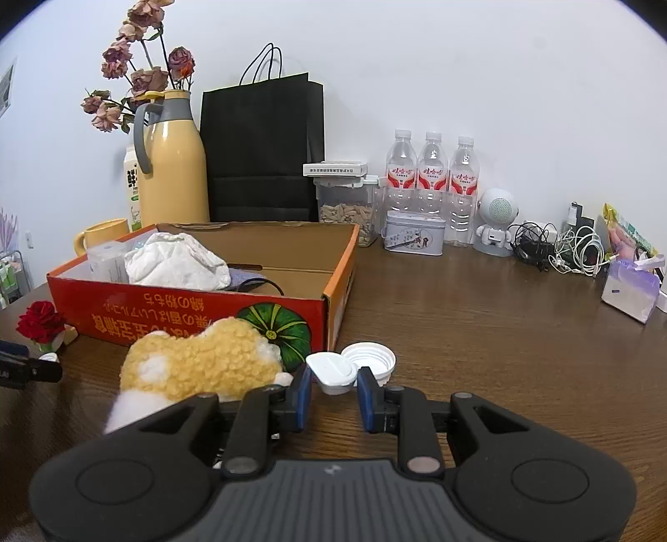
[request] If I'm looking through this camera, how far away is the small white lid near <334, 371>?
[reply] 0.142 metres
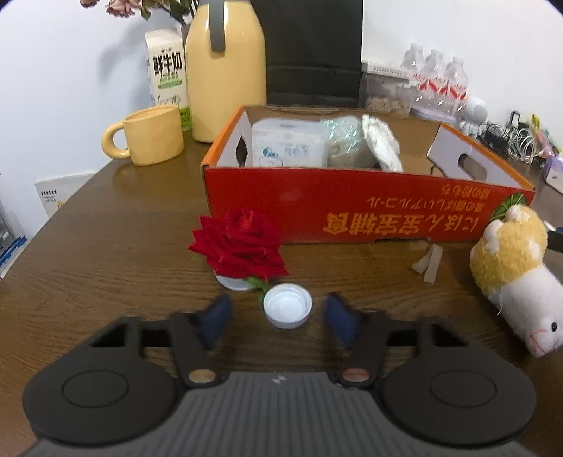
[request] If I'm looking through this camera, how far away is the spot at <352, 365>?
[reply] 0.064 metres
